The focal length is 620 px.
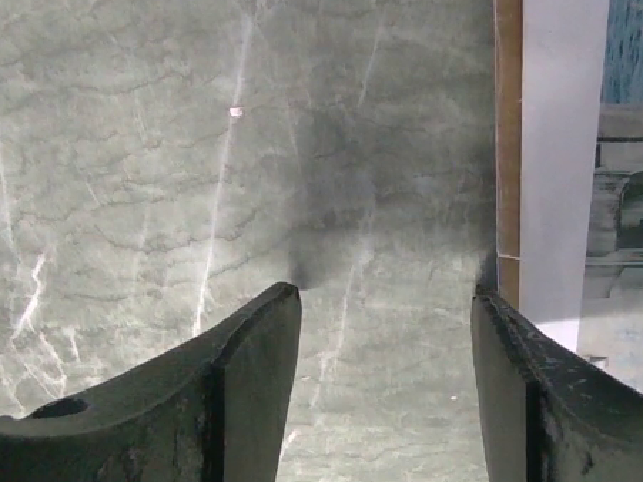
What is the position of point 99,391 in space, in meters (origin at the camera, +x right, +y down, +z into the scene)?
(-0.030, 0.020, 0.089)

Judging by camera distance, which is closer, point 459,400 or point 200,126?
point 200,126

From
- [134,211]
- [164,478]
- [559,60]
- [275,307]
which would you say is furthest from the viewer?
[134,211]

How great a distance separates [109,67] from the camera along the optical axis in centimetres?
13.1

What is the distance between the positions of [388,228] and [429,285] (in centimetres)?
1.9

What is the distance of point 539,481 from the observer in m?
0.071

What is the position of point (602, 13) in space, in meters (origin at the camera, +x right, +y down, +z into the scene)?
(0.047, -0.038, 0.097)

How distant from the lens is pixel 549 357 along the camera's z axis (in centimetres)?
9.3

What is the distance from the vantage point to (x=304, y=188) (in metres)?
0.139

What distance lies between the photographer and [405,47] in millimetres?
112

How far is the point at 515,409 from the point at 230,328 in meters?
0.052

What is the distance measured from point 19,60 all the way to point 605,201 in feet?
0.408

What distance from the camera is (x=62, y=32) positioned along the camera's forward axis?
0.129m

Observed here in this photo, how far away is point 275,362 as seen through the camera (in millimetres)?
125

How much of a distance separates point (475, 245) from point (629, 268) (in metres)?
0.034

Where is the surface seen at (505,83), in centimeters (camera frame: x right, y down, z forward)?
(3.4, -2.9, 10.9)

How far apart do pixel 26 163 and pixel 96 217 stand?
19 millimetres

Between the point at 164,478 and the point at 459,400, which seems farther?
the point at 459,400

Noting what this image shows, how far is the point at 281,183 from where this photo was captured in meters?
0.140

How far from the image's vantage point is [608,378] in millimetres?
85

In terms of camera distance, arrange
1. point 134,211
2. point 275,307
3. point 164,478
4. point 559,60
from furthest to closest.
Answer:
1. point 134,211
2. point 275,307
3. point 559,60
4. point 164,478

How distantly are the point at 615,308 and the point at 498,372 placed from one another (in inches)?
1.99

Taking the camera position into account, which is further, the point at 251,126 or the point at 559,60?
the point at 251,126
